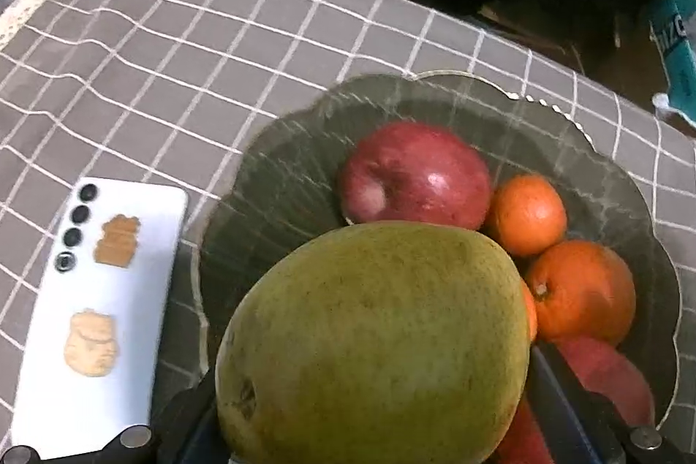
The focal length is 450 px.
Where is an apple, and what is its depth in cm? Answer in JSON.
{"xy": [410, 172], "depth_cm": 19.9}
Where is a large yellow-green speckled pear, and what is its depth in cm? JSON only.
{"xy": [373, 359], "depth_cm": 6.9}
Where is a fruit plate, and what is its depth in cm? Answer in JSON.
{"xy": [280, 204], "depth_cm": 23.9}
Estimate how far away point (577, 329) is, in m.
0.196
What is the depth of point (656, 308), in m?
0.211
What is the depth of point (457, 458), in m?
0.075
